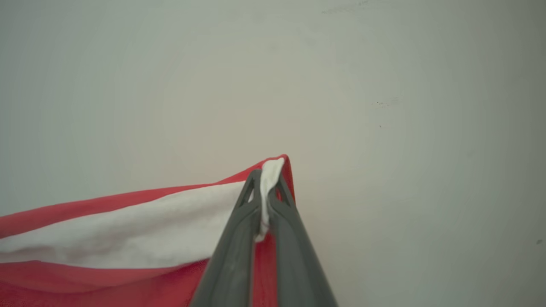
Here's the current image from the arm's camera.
What is the direct line distance between the spot at (349, 84) and the spot at (454, 291)? Measure in millimetres.
Answer:
About 303 mm.
Quick one: depth of the spot at (367, 263)? Measure in millimetres.
Answer:
About 271 mm.
Based on this photo, what's the distance between the spot at (471, 262) and the spot at (484, 91)? Measure in millimetres.
Answer:
About 212 mm.
camera to the spot at (454, 291) distance pls
Measure in millimetres.
Answer:
About 261 mm.
If I'm looking through this camera, how far away is the spot at (349, 84)? Measure in millimetres.
Answer:
About 265 mm.
How far is the spot at (471, 262) from me, looking through this camera? Measure in millimetres.
Answer:
About 254 mm.
Work out how far the spot at (484, 91) is from the camera's viewpoint. Measure in millimetres.
Answer:
About 233 mm.
Work out how far the spot at (482, 168) is from the camera's viewpoint. Measure in millimetres.
Answer:
About 235 mm.
